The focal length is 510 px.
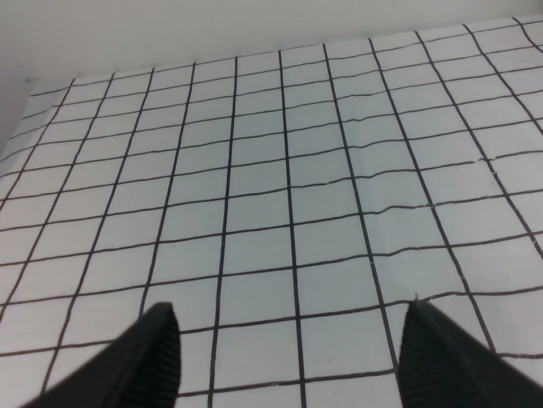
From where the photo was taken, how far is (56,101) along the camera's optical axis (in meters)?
0.543

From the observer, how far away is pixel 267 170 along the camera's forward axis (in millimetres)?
399

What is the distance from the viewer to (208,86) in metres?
0.516

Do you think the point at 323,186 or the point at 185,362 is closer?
the point at 185,362

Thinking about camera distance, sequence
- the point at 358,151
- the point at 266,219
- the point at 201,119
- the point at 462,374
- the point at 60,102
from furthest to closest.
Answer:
the point at 60,102
the point at 201,119
the point at 358,151
the point at 266,219
the point at 462,374

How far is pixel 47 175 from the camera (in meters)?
0.441

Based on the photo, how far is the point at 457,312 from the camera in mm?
274

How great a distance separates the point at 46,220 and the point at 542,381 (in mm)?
346

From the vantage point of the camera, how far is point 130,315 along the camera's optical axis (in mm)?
311

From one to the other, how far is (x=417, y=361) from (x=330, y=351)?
6.70 inches

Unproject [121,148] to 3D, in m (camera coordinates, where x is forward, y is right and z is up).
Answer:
(0.455, -0.133, 0.049)

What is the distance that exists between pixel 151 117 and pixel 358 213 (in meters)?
0.241

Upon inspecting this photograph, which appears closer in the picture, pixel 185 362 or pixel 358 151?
pixel 185 362

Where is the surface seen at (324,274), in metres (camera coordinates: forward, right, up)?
(0.310, 0.032, -0.043)

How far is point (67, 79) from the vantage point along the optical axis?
22.72 inches

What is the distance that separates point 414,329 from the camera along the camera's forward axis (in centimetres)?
10.6

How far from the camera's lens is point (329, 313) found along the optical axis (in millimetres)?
288

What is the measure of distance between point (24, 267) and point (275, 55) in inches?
12.81

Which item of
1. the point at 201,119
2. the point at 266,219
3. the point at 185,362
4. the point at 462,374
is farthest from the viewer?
the point at 201,119

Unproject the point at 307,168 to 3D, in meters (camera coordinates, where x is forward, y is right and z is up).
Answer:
(0.392, 0.028, 0.028)

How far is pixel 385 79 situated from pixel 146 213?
0.250 meters

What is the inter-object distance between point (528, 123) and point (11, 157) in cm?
44.2
